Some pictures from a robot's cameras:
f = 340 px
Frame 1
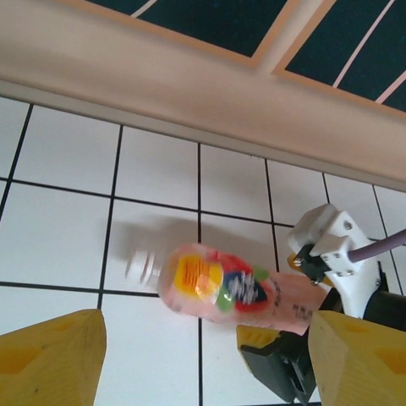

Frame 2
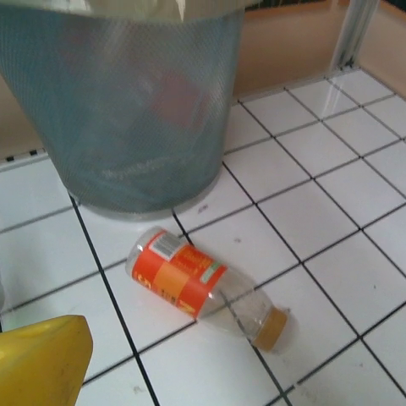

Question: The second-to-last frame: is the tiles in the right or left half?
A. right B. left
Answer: B.

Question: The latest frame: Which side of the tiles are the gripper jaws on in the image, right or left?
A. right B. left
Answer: B.

